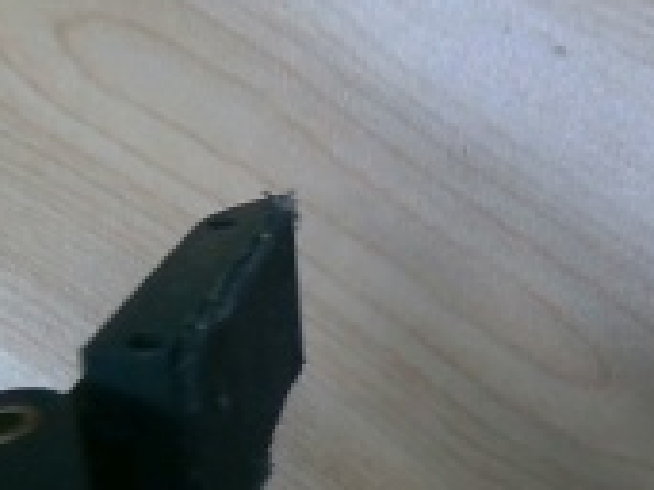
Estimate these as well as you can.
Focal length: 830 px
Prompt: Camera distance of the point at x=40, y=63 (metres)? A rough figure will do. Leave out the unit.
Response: 0.14

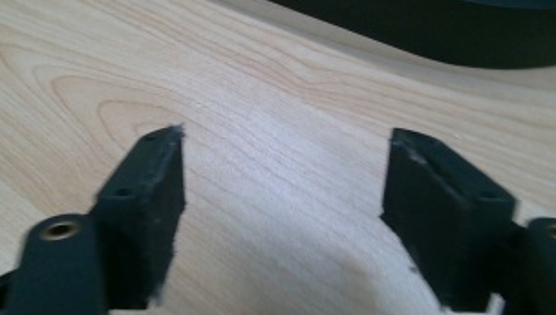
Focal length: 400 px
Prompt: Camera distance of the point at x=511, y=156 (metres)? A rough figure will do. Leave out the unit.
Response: 0.14

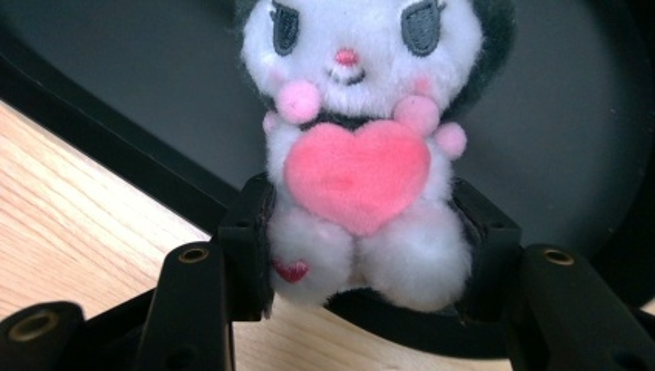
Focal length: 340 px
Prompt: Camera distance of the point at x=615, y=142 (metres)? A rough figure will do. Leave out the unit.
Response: 0.13

